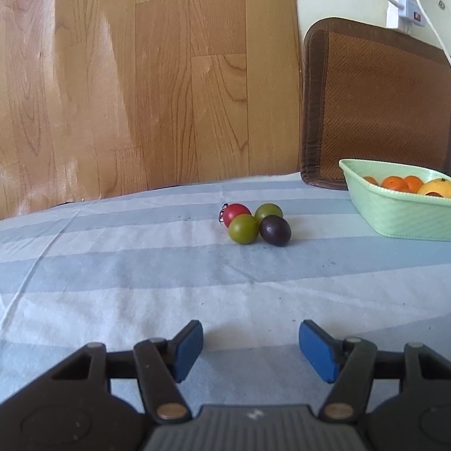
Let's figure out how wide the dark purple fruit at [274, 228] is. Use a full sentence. The estimated width of the dark purple fruit at [274, 228] is 2.9 cm.
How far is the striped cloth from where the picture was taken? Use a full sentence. The z-distance from the camera to the striped cloth is 22.3 cm.
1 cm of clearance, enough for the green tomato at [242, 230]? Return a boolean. False
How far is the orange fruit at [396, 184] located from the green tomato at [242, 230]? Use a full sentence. Measured in 3D, the distance from the orange fruit at [396, 184] to the green tomato at [242, 230] is 23.0 cm.
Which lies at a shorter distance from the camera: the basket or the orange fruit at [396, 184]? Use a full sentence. Of the basket and the orange fruit at [396, 184], the shallower in depth is the basket.
